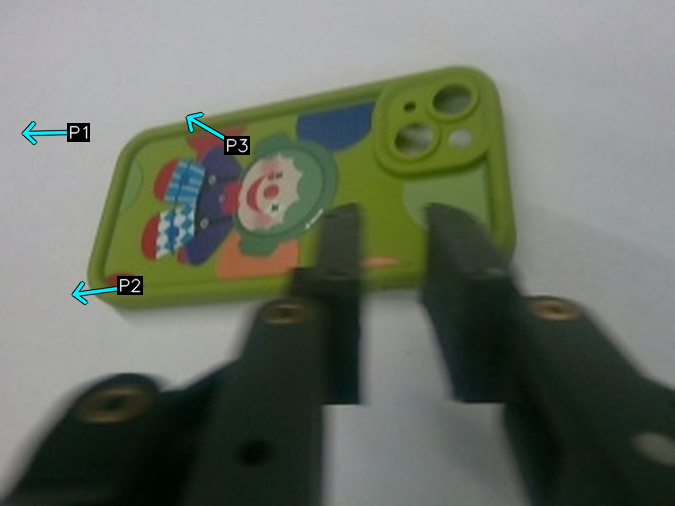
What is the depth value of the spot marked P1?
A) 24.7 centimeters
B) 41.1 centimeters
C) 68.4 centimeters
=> A) 24.7 centimeters
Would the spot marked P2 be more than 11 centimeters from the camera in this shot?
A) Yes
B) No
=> A) Yes
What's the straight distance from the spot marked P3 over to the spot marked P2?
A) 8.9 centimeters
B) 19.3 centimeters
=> A) 8.9 centimeters
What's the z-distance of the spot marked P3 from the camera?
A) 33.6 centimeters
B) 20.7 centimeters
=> B) 20.7 centimeters
